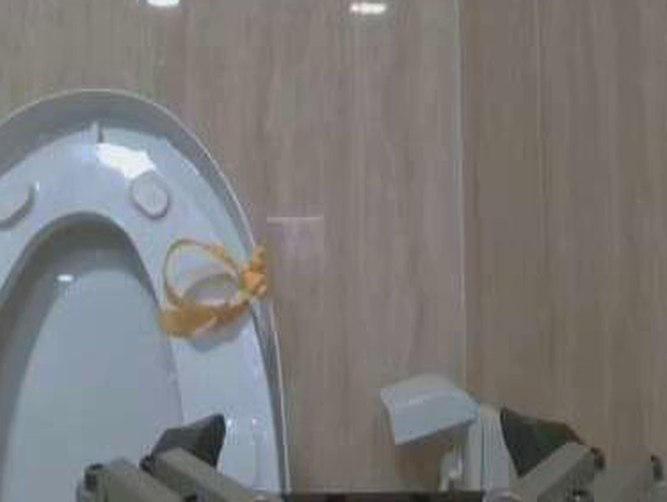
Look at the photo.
### What's the as-the-crow-flies distance from the spot at pixel (550, 358) to the lid located at (98, 105)? Use centimetres.
roughly 46.7 centimetres

### Is distance camera to the lid located at (98, 105) smaller than 80 centimetres? Reply YES or NO.
YES

### How far does the camera sit from the spot at pixel (369, 308)? Use centimetres.
roughly 80.8 centimetres

### How far does the spot at pixel (550, 358) lie from the point of view of this shot? Use centimetres.
roughly 57.4 centimetres

### Range to the spot at pixel (57, 13)? Use centimetres.
roughly 78.2 centimetres

### The spot at pixel (369, 308) and the spot at pixel (40, 73): distance? Use centimetres.
roughly 49.8 centimetres

